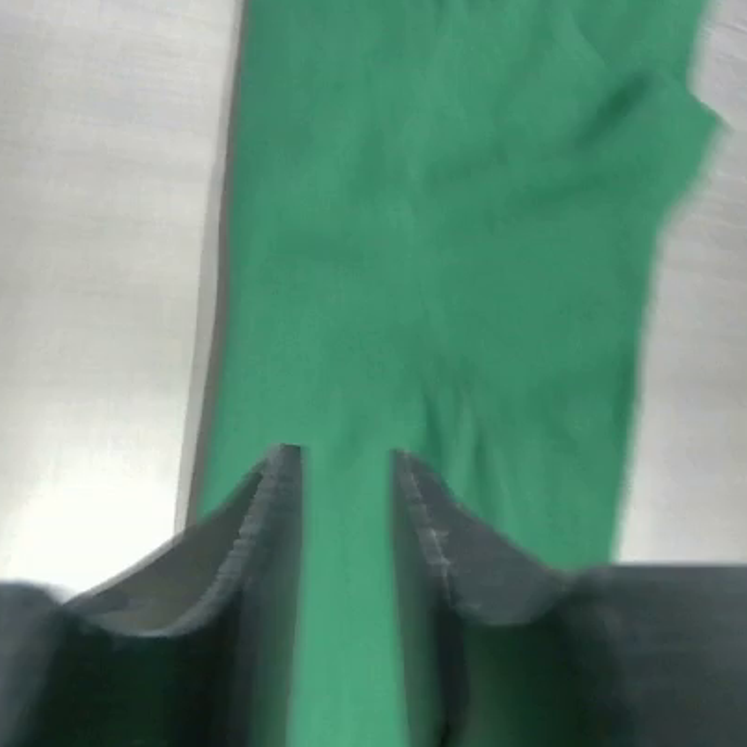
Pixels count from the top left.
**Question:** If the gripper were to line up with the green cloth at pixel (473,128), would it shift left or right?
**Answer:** right

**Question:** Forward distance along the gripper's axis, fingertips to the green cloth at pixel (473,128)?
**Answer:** roughly 0.208 m

